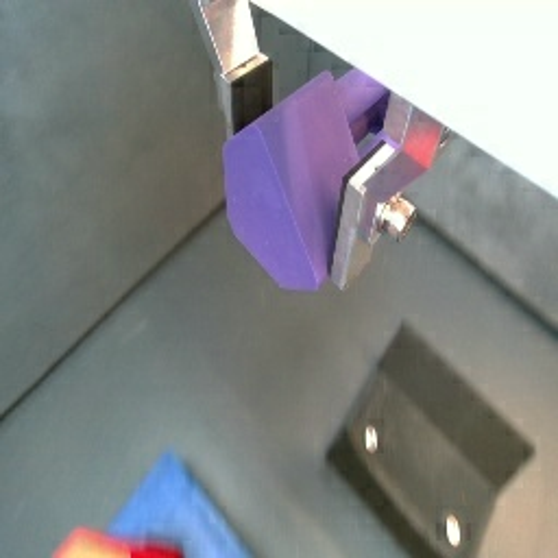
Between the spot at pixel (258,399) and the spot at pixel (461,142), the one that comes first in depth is the spot at pixel (258,399).
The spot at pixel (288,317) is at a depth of 33.1 cm.
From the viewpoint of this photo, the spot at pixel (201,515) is 21.8 cm away.
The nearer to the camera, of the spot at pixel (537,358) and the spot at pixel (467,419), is the spot at pixel (467,419).
